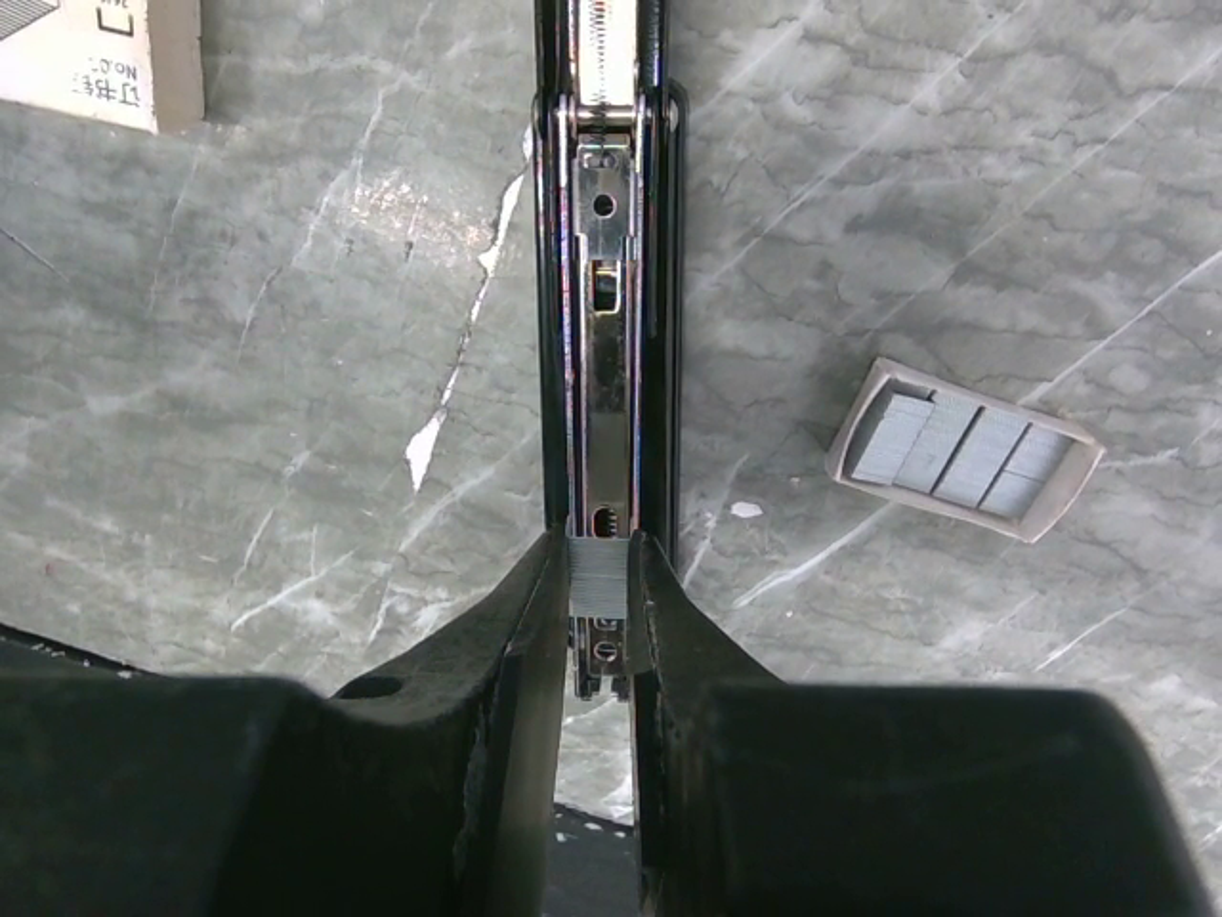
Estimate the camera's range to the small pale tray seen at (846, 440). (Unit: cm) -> 17.9 cm
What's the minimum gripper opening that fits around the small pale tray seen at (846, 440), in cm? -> 3.2 cm
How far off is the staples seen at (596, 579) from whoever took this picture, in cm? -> 15.5 cm
